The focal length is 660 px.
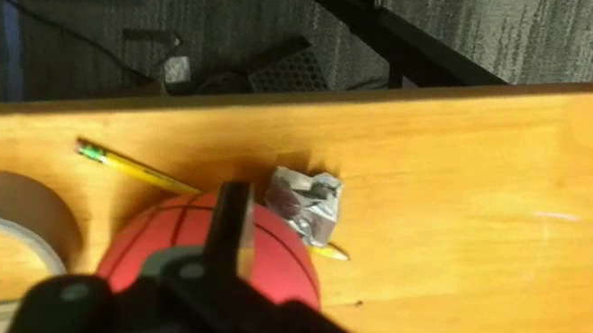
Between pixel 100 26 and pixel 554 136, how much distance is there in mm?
1086

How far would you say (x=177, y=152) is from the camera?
1.241 feet

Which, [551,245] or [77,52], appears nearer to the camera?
[551,245]

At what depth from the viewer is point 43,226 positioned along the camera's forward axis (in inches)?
13.76

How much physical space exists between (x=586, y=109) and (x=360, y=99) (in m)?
0.148

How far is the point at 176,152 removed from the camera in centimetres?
37.8

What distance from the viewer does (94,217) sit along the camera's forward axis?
388 millimetres

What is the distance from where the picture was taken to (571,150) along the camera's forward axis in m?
0.424

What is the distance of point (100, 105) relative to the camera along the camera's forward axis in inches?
14.34

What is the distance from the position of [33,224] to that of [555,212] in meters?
0.326

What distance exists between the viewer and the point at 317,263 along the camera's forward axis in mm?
431

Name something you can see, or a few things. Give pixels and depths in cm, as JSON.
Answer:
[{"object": "pencil", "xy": [134, 170], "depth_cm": 37.4}, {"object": "ball", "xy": [286, 259], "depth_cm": 34.4}]

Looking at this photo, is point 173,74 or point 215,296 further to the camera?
point 173,74

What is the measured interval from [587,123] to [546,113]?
30 millimetres

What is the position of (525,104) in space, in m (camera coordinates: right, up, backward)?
(0.142, 0.039, -0.403)

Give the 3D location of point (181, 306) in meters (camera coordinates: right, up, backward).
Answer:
(-0.019, -0.023, -0.110)

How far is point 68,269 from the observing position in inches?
14.27

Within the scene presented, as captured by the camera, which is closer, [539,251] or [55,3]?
[539,251]
